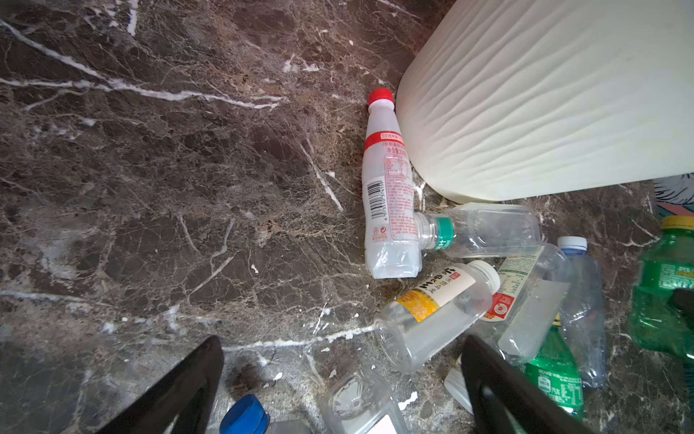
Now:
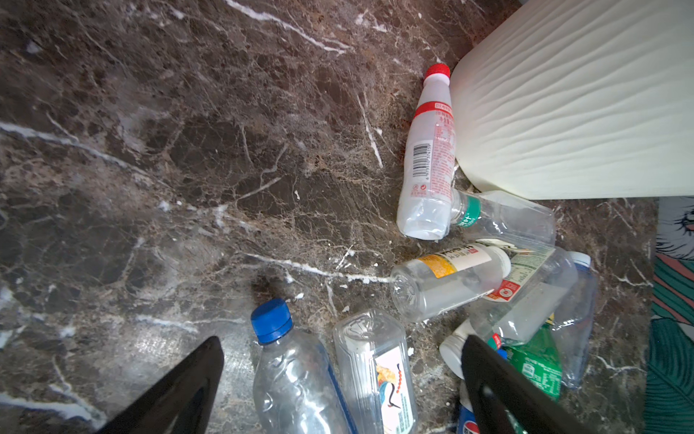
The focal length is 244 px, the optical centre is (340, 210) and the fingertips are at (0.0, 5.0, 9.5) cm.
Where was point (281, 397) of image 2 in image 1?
out of view
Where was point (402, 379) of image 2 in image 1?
out of view
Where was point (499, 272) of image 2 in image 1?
[488, 291]
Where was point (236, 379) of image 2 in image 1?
out of view
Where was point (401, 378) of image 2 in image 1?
out of view
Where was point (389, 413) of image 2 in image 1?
out of view
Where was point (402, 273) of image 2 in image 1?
[383, 322]
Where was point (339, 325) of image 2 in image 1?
[329, 393]
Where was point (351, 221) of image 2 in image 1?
[319, 278]
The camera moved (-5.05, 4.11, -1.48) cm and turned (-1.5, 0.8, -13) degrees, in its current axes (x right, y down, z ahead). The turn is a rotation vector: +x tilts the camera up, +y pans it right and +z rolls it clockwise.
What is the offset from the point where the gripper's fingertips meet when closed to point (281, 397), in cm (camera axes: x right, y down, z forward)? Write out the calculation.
In image 1: out of view, so can't triangulate
Depth: about 17.6 cm
Right of the camera: about -4.3 cm
Down from the camera: about 12.7 cm
Offset = (right, down, depth) - fingertips = (-4.3, 12.7, 17.6) - (0.0, 5.0, 9.5) = (-4.3, 7.7, 8.1) cm
Between the fingers? no
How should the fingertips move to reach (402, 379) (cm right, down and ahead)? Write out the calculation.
In image 1: out of view, so can't triangulate
Depth: about 21.5 cm
Right of the camera: about 5.5 cm
Down from the camera: about 13.9 cm
Offset = (right, down, depth) - fingertips = (5.5, 13.9, 21.5) - (0.0, 5.0, 9.5) = (5.5, 8.9, 12.0) cm
Between the fingers? no
